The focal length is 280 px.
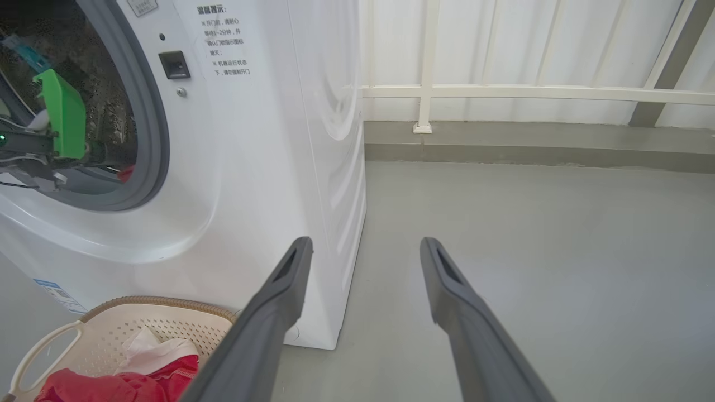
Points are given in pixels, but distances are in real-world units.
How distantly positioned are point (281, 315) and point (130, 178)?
1.107 feet

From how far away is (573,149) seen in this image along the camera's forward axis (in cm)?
91.6

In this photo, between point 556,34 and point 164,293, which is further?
point 556,34

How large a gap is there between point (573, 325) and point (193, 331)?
652 mm

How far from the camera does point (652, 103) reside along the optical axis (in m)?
0.98

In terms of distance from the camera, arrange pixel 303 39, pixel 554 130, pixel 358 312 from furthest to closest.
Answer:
pixel 554 130, pixel 358 312, pixel 303 39

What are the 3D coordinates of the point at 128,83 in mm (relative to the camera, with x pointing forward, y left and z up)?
(237, 203, 103)

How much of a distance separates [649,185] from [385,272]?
2.918 feet

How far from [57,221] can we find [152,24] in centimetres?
36.8

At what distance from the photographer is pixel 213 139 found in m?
0.26

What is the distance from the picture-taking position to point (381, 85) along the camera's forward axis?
1.02m

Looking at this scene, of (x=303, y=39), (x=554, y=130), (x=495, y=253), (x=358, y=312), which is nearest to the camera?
(x=303, y=39)

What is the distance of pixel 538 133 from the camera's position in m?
1.00

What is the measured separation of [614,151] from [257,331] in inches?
49.10

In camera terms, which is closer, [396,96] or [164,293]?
[164,293]

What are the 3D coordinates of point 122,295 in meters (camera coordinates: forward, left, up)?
(0.443, 0.389, -0.162)

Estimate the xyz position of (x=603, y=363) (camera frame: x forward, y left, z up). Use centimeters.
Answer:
(41.8, -40.1, -26.7)

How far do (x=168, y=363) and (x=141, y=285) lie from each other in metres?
0.13

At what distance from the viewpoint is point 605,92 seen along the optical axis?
0.90 m

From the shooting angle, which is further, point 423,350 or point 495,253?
point 495,253

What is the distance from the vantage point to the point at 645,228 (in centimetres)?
65.8

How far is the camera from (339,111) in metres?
0.40

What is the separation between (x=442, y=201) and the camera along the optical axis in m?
0.83
